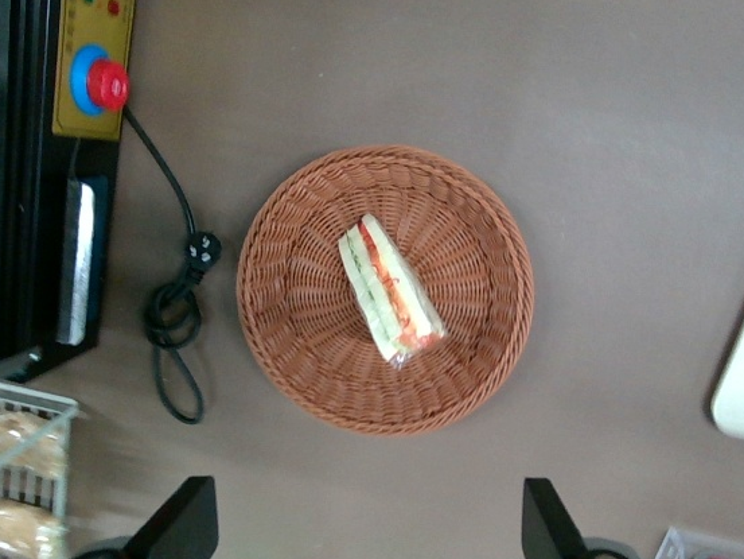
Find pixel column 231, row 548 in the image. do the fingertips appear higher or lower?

higher

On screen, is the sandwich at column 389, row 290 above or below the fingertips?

above

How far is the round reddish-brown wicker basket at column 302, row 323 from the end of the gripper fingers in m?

around 0.42 m

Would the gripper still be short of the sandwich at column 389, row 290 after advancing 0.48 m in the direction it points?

no

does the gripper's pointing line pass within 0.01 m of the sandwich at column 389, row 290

no

